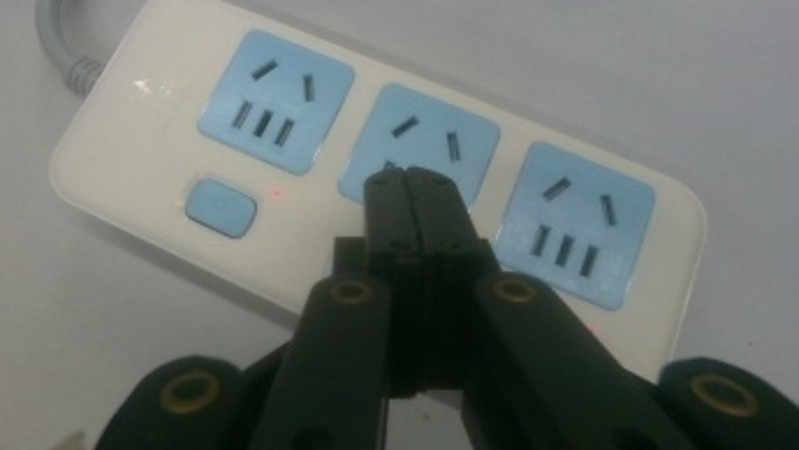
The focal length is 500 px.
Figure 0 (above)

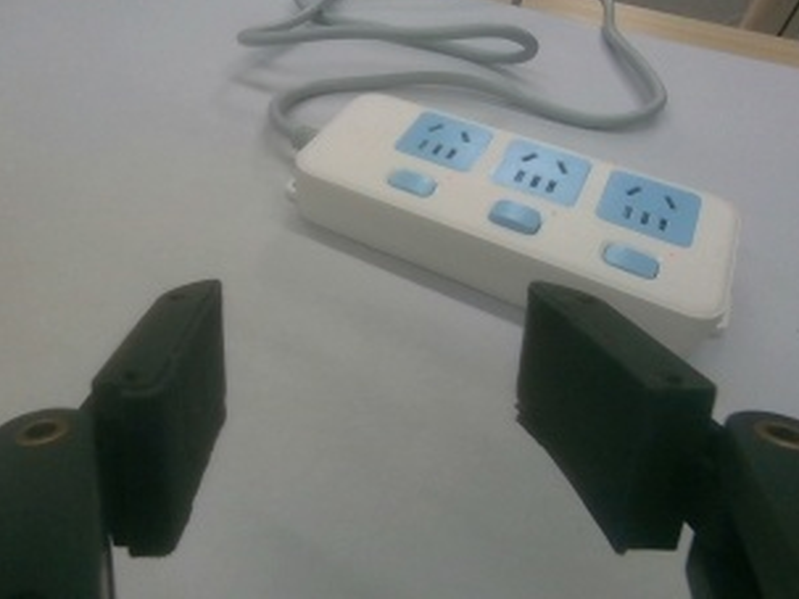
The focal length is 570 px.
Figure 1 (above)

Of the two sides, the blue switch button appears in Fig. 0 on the left.
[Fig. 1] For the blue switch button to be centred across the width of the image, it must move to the left.
